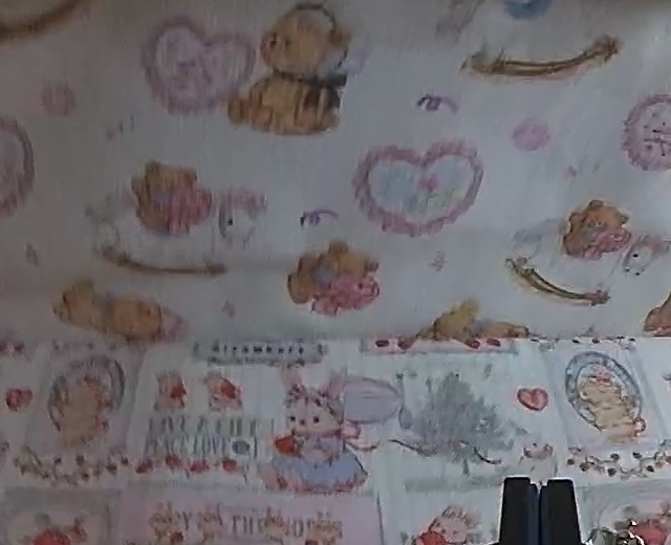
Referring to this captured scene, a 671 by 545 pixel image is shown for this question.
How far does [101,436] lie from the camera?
18.7 cm

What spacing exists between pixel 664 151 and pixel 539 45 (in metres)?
0.054

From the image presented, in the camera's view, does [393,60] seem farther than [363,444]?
No

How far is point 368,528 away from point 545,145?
0.118m

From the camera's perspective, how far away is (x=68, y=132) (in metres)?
0.166

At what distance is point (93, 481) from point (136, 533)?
0.023m

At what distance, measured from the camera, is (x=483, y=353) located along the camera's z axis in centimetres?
21.4

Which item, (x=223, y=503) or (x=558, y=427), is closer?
(x=223, y=503)

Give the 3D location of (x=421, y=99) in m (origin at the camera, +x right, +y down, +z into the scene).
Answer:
(0.021, -0.046, 0.165)

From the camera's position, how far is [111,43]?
151mm

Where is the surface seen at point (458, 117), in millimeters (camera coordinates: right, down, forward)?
(32, -42, 169)

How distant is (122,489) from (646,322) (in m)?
0.191

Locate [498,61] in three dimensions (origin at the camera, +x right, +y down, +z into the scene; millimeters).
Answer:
(39, -55, 157)

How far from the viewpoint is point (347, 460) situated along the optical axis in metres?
0.183

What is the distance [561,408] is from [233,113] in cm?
13.7

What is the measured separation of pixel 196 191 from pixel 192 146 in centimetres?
1.5

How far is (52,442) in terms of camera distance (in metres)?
0.185

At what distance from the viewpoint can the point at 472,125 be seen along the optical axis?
170 mm

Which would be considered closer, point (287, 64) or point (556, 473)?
point (287, 64)

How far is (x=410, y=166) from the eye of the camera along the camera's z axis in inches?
7.03

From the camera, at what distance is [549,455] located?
0.184 meters
